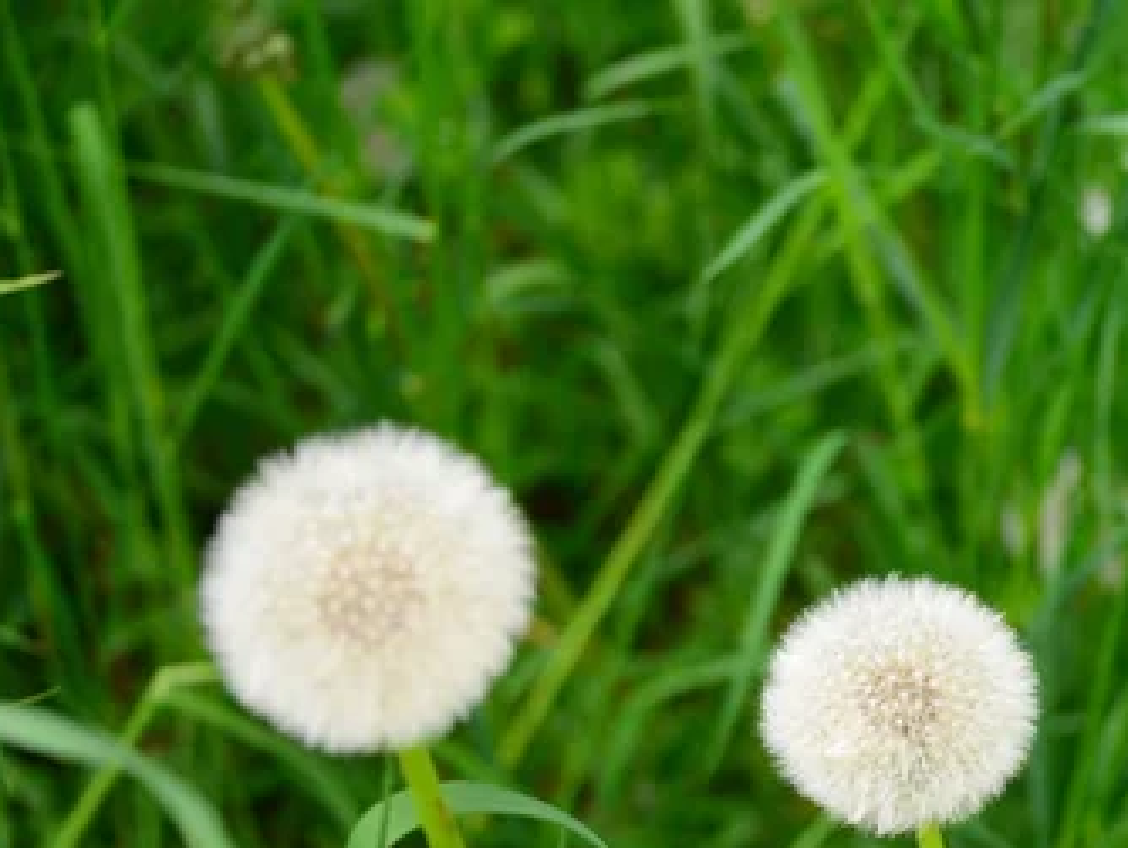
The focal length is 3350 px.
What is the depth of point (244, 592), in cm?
44.2
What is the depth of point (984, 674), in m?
0.489
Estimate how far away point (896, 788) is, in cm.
48.2
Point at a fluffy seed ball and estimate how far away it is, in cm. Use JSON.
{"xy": [366, 589], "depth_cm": 44.0}
